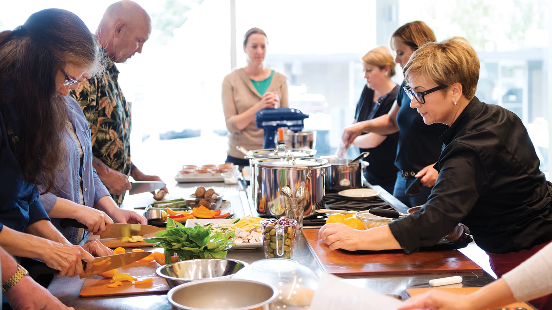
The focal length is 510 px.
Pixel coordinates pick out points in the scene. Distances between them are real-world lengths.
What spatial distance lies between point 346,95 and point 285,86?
76.7 inches

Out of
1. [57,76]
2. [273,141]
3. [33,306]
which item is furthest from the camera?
[273,141]

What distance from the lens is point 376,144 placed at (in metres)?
3.79

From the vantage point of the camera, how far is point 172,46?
619 cm

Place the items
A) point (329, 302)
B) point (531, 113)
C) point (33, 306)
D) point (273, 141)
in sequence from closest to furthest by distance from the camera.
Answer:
1. point (329, 302)
2. point (33, 306)
3. point (273, 141)
4. point (531, 113)

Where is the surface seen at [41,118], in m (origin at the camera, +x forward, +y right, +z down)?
(1.60, -0.73, -0.11)

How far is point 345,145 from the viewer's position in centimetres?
349

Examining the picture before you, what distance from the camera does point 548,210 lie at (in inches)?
70.9

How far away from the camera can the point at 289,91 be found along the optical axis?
614cm

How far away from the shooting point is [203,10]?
6023 mm

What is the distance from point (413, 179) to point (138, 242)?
1.73m

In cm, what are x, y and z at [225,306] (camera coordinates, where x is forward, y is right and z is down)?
(120, -12, 35)

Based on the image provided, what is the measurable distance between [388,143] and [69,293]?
9.13ft

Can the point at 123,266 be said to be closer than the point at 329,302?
No

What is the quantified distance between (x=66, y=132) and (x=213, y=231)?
66 cm

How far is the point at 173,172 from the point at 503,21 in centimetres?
444

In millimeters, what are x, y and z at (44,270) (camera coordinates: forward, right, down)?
(1453, -654, 326)

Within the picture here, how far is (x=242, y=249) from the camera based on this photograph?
186 cm

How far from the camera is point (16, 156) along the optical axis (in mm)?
1583

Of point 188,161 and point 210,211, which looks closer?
point 210,211

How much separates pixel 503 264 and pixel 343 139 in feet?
5.85

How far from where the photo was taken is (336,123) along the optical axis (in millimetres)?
6219

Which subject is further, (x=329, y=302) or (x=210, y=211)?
(x=210, y=211)
